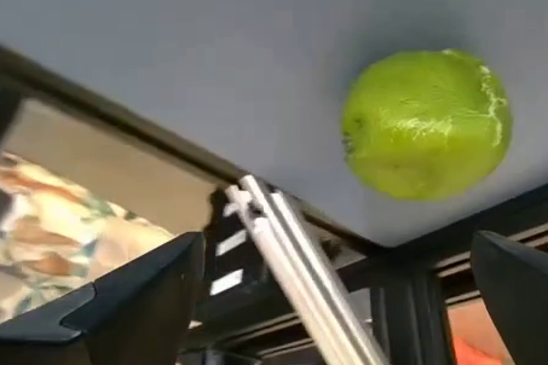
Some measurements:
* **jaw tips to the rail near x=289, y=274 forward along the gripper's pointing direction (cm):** 7.8
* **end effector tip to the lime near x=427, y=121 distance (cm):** 4.8
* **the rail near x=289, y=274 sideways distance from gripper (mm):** left 22
